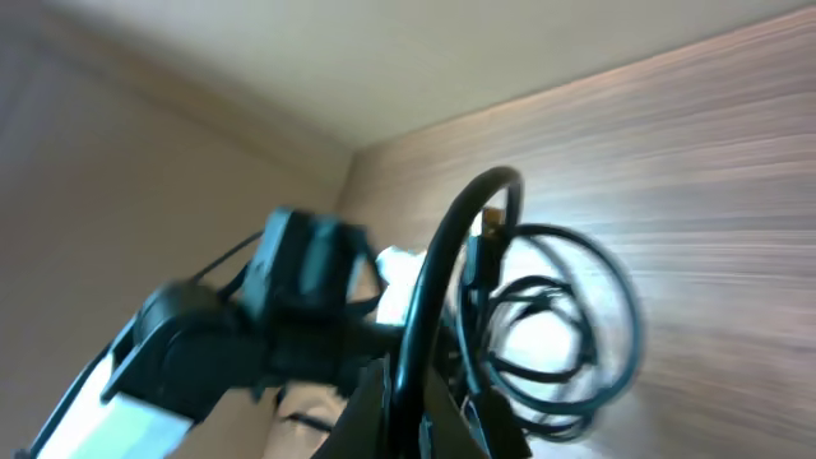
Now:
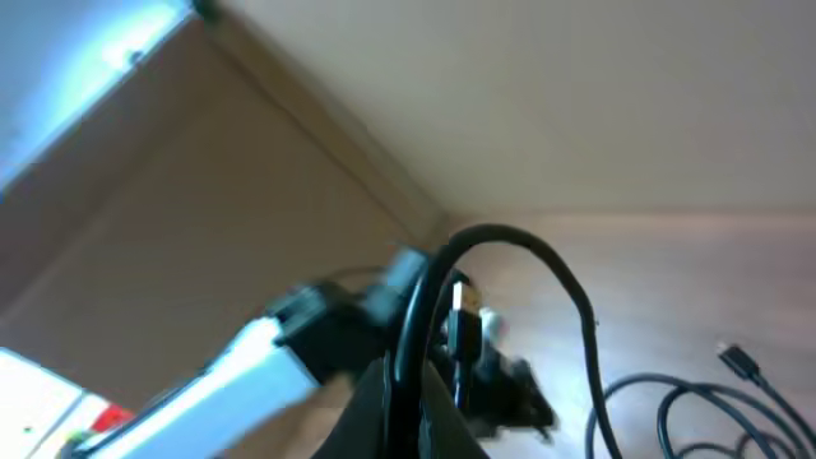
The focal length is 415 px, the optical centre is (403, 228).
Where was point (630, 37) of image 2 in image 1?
out of view
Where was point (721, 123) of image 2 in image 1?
out of view
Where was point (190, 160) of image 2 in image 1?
[49, 181]
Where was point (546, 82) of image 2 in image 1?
out of view
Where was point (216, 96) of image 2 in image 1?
[51, 97]
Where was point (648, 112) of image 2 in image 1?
out of view
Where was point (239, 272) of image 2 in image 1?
[158, 288]
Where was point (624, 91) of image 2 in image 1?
out of view
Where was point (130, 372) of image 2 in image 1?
hidden
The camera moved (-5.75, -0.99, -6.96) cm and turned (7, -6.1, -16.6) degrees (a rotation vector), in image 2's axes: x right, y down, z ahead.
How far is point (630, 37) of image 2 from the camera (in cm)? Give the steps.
Match in image 1: out of view, so can't triangulate
Depth ≈ 46.0 cm
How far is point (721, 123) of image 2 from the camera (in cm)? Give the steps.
Match in image 1: out of view, so can't triangulate
Depth ≈ 48.5 cm
